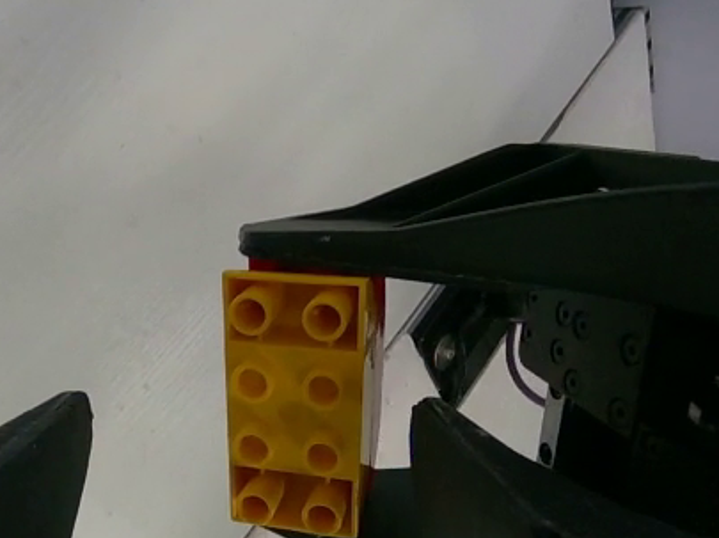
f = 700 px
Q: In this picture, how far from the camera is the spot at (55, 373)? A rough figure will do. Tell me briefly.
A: Maybe 304 millimeters.
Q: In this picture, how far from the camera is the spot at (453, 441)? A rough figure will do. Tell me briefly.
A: Maybe 115 millimeters.
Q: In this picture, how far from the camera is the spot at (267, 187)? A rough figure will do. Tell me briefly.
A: Maybe 381 millimeters.
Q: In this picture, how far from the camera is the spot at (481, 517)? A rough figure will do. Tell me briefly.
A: Maybe 98 millimeters.
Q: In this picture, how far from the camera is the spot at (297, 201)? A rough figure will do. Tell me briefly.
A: Maybe 402 millimeters.
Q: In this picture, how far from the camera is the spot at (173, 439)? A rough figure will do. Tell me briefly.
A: Maybe 366 millimeters.
